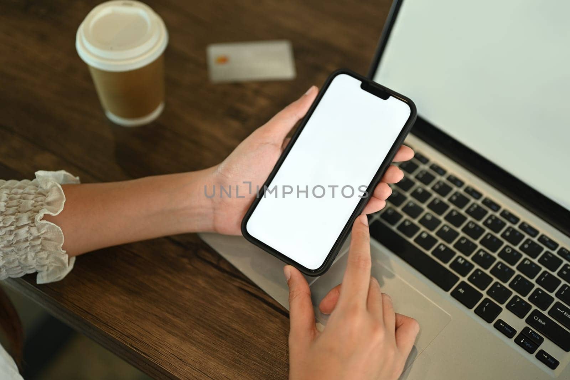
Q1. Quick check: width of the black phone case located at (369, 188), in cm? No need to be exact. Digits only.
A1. 7

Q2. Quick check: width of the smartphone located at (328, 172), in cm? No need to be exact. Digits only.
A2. 7

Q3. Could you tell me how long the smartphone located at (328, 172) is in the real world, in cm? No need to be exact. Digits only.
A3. 15

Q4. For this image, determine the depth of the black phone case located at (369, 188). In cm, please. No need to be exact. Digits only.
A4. 52

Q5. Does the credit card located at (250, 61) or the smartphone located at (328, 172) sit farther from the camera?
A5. credit card

